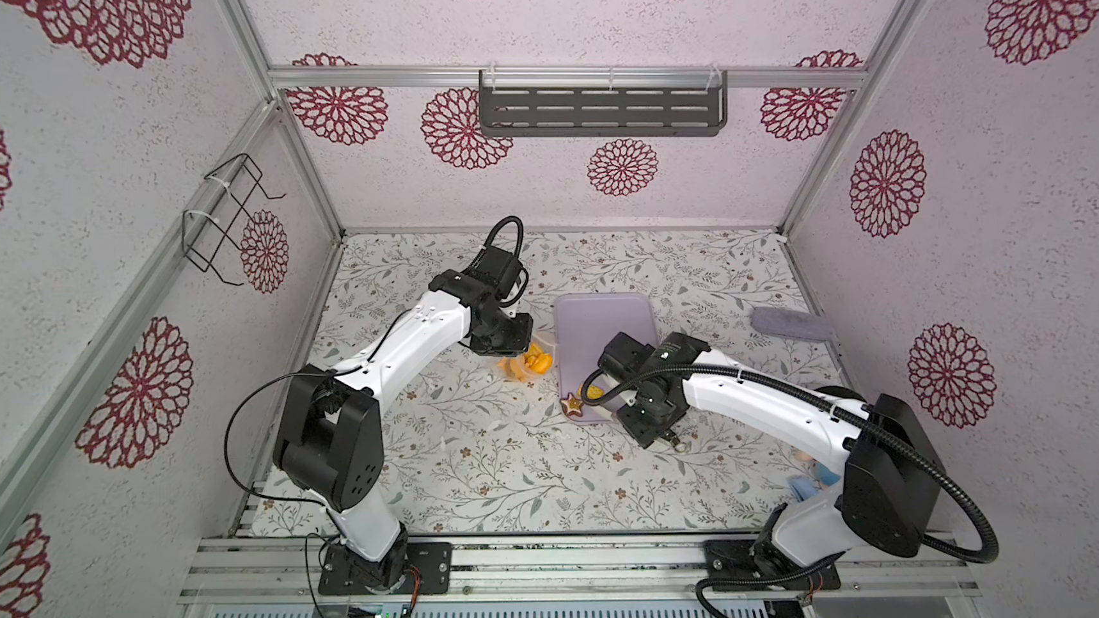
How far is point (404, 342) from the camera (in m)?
0.531
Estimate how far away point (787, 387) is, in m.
0.505
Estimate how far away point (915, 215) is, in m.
0.872
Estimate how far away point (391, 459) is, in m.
0.873
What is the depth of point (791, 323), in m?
1.019
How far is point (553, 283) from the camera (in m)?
1.135
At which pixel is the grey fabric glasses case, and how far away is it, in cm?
(783, 322), 102.0 cm
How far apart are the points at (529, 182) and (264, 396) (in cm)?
84.3
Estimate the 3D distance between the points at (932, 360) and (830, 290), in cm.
32.0
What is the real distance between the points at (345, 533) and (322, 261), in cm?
82.2
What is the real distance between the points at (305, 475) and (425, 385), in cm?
49.6
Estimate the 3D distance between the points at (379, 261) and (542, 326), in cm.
44.2
